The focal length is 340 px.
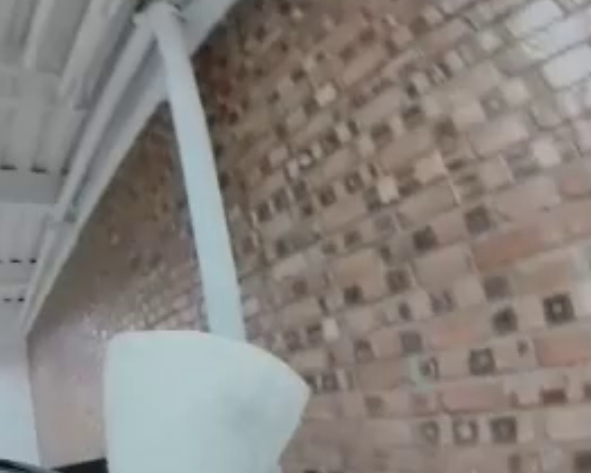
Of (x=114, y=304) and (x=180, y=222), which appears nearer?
(x=180, y=222)

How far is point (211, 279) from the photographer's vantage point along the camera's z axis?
2.953 feet

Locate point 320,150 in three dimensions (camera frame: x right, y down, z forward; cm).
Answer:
(6.8, -22.5, 95.7)

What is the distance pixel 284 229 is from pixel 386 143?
1.146 ft

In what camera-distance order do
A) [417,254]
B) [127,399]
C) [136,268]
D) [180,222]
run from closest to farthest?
[127,399] < [417,254] < [180,222] < [136,268]

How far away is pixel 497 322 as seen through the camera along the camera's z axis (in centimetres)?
61.9

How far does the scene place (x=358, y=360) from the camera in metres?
0.780

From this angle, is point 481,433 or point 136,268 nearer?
point 481,433

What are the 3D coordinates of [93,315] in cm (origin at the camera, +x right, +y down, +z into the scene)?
(-136.9, 48.8, 201.7)

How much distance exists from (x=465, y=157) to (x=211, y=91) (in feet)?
3.122

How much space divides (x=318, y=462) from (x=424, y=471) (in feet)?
0.927

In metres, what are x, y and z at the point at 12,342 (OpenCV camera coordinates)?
(-3.865, 1.255, 3.452)

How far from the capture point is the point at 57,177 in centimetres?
246.0

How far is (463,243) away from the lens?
2.272 ft

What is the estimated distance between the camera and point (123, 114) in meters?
1.830

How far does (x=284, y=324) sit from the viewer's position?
0.945m

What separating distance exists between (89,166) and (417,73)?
2.062m

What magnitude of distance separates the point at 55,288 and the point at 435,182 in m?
3.496

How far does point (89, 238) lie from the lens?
2.183 meters

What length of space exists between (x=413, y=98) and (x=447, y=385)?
0.606m

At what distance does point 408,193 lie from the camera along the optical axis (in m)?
0.785

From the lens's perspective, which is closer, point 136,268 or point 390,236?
point 390,236

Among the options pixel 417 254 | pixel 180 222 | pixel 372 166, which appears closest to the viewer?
pixel 417 254
